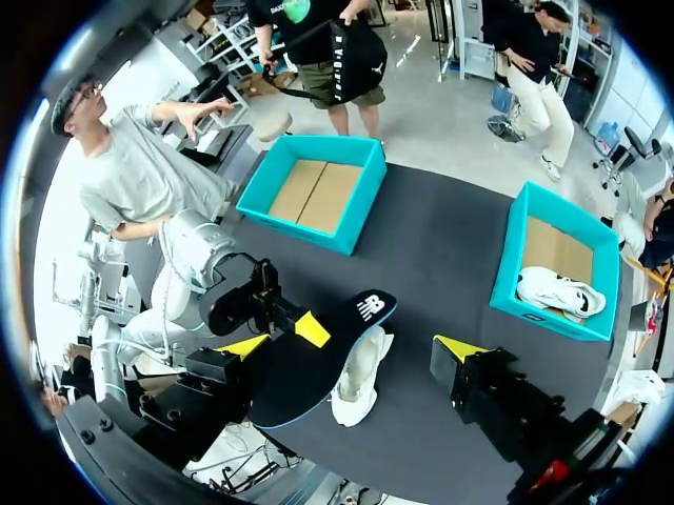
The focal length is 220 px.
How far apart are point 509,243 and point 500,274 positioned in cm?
8.0

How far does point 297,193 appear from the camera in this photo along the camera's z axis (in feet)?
2.37

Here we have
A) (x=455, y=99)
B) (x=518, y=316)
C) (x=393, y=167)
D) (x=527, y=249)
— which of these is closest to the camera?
(x=518, y=316)

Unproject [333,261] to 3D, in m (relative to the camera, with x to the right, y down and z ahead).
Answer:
(-0.057, 0.007, 0.623)

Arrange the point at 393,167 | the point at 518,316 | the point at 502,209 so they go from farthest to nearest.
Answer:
the point at 393,167 → the point at 502,209 → the point at 518,316

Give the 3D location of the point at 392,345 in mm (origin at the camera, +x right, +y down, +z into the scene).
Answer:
(96, 217, 518)

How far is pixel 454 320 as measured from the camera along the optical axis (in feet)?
1.61

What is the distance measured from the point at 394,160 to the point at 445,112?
81.7cm

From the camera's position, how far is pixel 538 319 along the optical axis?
366 millimetres

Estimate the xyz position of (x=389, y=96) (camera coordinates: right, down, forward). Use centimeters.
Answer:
(37.3, -171.4, 184.9)

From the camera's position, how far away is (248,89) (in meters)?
2.57

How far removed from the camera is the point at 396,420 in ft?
1.50

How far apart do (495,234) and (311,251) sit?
53.3 cm

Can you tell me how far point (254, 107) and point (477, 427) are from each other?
4003mm

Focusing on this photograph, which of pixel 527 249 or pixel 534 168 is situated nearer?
pixel 527 249

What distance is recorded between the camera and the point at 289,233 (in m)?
0.65

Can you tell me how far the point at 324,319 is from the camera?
0.899 ft

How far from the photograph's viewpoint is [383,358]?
51.4 centimetres

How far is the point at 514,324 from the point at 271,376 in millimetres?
555

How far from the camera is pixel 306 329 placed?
0.24 meters

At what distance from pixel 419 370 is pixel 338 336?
0.34 meters

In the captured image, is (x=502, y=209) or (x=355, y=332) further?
(x=502, y=209)

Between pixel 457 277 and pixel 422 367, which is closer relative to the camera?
pixel 422 367
